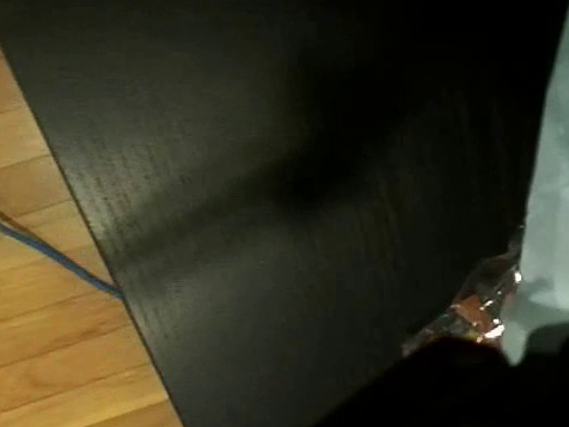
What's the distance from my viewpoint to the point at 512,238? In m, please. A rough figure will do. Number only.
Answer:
0.45
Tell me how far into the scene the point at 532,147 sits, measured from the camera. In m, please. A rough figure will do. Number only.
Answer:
0.44
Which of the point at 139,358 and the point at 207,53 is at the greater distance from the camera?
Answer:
point at 139,358
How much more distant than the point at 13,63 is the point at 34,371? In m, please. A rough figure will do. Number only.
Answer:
0.84
